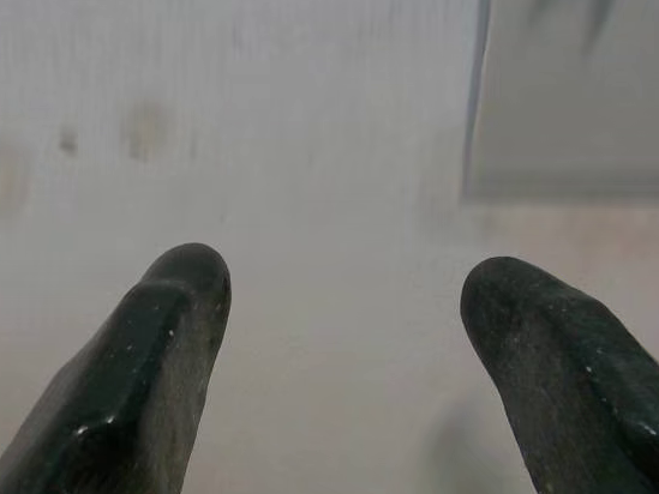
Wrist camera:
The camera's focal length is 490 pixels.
Range to point <406, 307>? 24.5 centimetres
How far would I have to move to get from point <599, 198> to point <37, 167> in a straight line? 26.0 centimetres
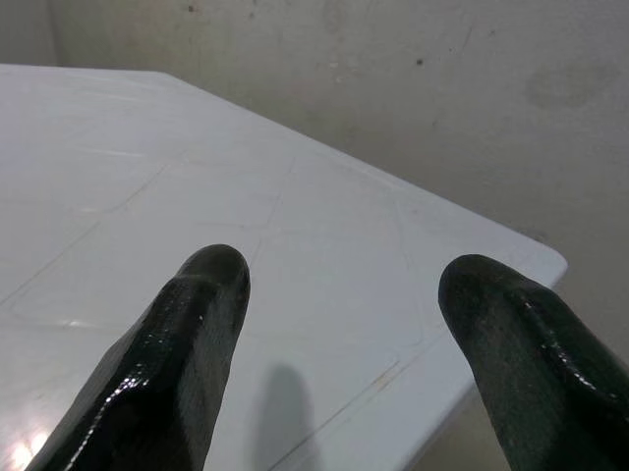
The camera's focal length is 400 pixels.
Range to point <427, 228>? 35.9 centimetres
How far would I have to move to get from point <319, 360> to point <427, 228> in a straight line? 20.1 centimetres
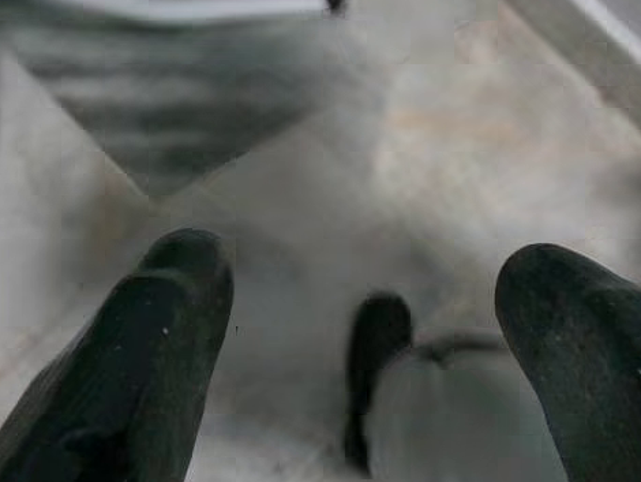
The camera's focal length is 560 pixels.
Range to point <576, 63>? 67.1 centimetres
How far would I have to move to get from point <390, 342> to point <358, 126> in a straight line? 26.0 centimetres
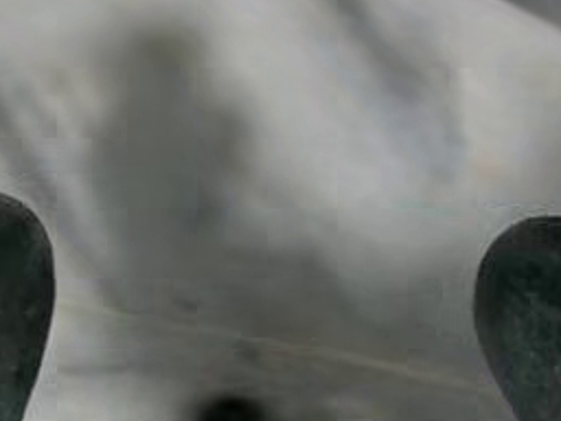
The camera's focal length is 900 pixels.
Range to point <115, 180>? 65.2 centimetres
How far would I have to move to get from point <248, 314> to point <77, 283> in a straight line? 12.6 centimetres
